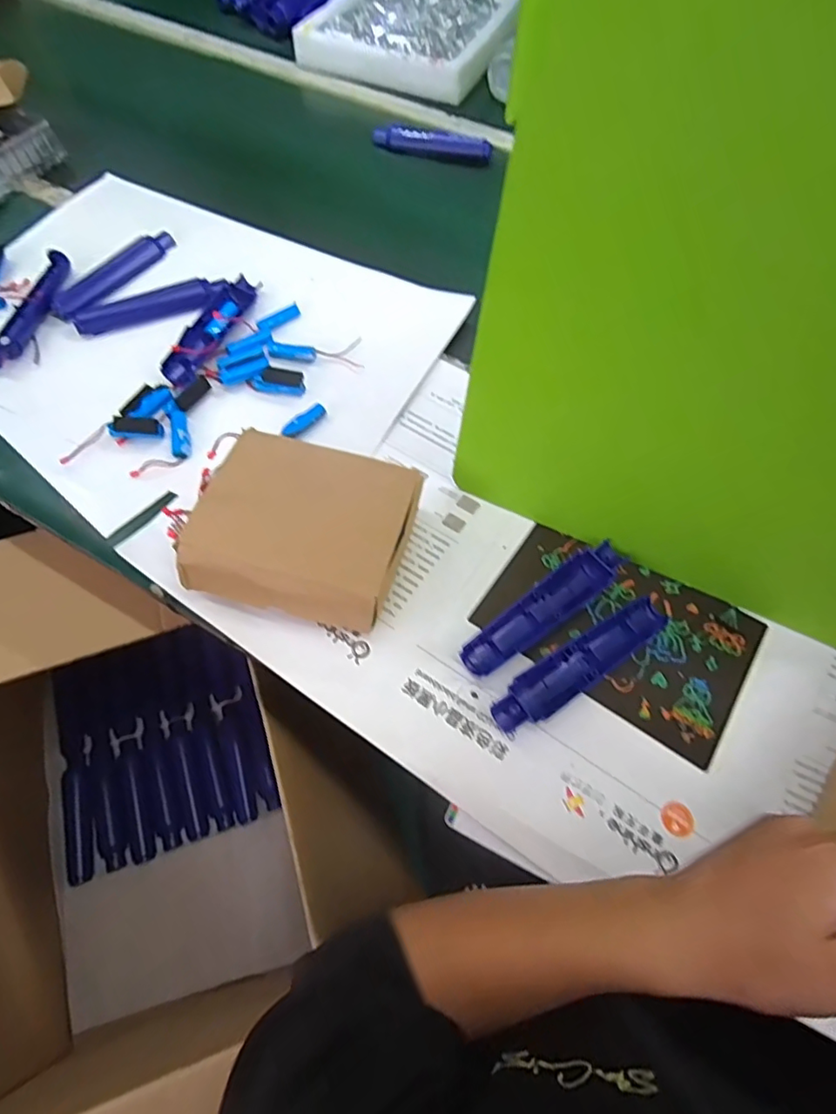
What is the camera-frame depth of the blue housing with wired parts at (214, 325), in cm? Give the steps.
Edge pixels: (247, 281), (167, 382)
Actual size parallel to the image plane ≈ 14.2 cm
Apparent size = √((247 - 167)² + (382 - 281)²) = 129 px
Focal length ≈ 560 px
Distance = focal length × actual size / apparent size = 560 × 14.2 / 129 = 61.6 cm
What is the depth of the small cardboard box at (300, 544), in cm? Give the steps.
Edge pixels: (195, 505), (400, 557)
Actual size parallel to the image plane ≈ 18.4 cm
Apparent size = √((400 - 195)² + (557 - 505)²) = 211 px
Distance = focal length × actual size / apparent size = 560 × 18.4 / 211 = 48.8 cm
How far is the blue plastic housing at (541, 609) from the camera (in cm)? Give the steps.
Edge pixels: (467, 670), (615, 551)
Actual size parallel to the image plane ≈ 16.4 cm
Apparent size = √((615 - 467)² + (670 - 551)²) = 190 px
Distance = focal length × actual size / apparent size = 560 × 16.4 / 190 = 48.3 cm
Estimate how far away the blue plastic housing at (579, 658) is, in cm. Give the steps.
Edge pixels: (495, 724), (657, 611)
Actual size parallel to the image plane ≈ 16.2 cm
Apparent size = √((657 - 495)² + (724 - 611)²) = 198 px
Distance = focal length × actual size / apparent size = 560 × 16.2 / 198 = 45.8 cm
